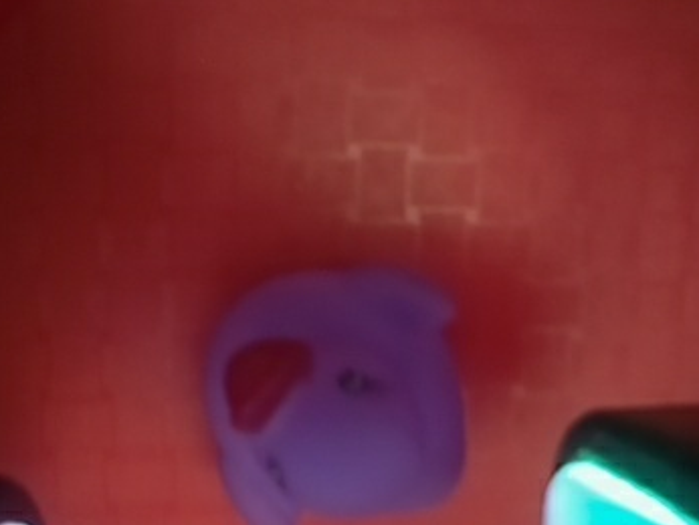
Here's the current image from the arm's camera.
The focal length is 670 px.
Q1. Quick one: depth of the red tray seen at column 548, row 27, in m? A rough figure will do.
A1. 0.09 m

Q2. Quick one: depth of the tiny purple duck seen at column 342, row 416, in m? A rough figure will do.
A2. 0.07 m

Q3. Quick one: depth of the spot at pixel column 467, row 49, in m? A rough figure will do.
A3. 0.09 m

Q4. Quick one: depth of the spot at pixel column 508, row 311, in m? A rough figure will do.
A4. 0.10 m

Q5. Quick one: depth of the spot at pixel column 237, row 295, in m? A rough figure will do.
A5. 0.09 m

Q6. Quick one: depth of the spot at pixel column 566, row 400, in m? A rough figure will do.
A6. 0.10 m

